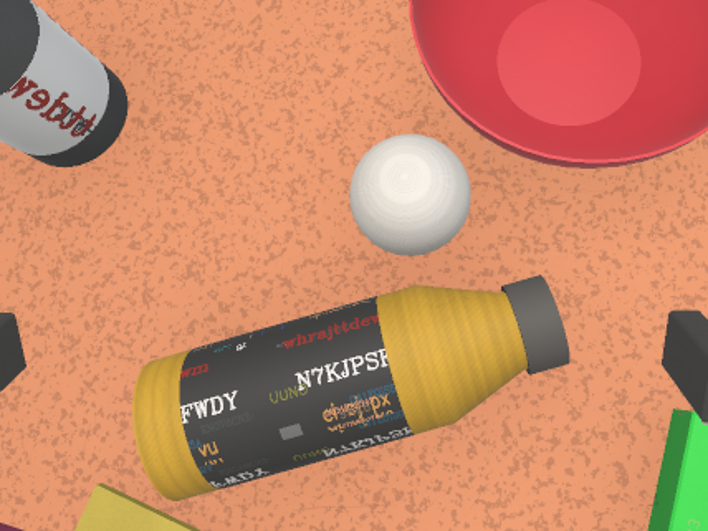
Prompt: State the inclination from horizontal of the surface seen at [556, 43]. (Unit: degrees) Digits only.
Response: 0

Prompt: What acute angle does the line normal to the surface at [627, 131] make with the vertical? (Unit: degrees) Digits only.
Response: 45

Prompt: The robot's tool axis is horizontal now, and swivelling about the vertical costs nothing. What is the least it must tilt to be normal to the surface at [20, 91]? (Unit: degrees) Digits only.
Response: 0

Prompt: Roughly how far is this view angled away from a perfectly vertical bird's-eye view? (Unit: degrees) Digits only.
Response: 14

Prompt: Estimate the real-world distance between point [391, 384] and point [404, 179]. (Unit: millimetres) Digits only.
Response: 64

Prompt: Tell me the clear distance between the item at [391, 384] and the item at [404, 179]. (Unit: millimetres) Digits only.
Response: 11

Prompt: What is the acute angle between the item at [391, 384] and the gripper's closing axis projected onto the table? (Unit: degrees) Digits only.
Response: 15

